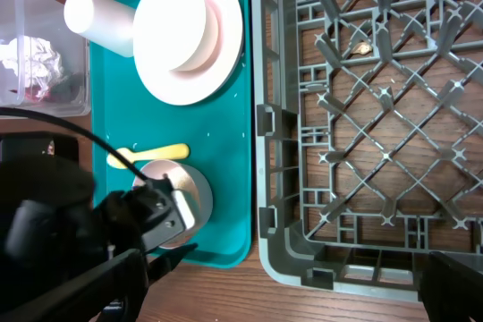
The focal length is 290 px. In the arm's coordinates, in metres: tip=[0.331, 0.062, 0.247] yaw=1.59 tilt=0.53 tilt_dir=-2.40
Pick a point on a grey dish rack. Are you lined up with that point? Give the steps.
Grey dish rack: pixel (306, 249)
Where the gripper would land: (363, 184)
Offset right in the picture ≈ -0.054 m
Offset up in the picture ≈ -0.070 m
Picture right, in the arm's axes = (cos(yaw), sin(yaw)) = (cos(1.59), sin(1.59)) = (-0.019, 1.000)
Picture up, in the arm's axes = (-sin(yaw), cos(yaw)) = (-1.000, -0.019)
Move = offset right · picture right + offset up · picture up = -0.054 · (-0.019, 1.000) + (-0.070) · (-1.000, -0.019) = (0.071, -0.053) m
Goal = tip + move = (0.331, 0.062) + (0.071, -0.053) = (0.402, 0.009) m
Distance to move = √(0.071² + (-0.053)²) = 0.089 m
Lined up (within 0.02 m)? 0.089 ≥ 0.02, so no
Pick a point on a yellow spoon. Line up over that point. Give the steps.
Yellow spoon: pixel (176, 151)
Where the gripper would land: (363, 184)
Offset right in the picture ≈ -0.260 m
Offset up in the picture ≈ 0.033 m
Picture right, in the arm's axes = (cos(yaw), sin(yaw)) = (cos(1.59), sin(1.59)) = (-0.019, 1.000)
Picture up, in the arm's axes = (-sin(yaw), cos(yaw)) = (-1.000, -0.019)
Move = offset right · picture right + offset up · picture up = -0.260 · (-0.019, 1.000) + 0.033 · (-1.000, -0.019) = (-0.028, -0.261) m
Goal = tip + move = (0.331, 0.062) + (-0.028, -0.261) = (0.303, -0.199) m
Distance to move = √((-0.028)² + (-0.261)²) = 0.262 m
Lined up before moving (within 0.02 m)? 0.262 ≥ 0.02, so no
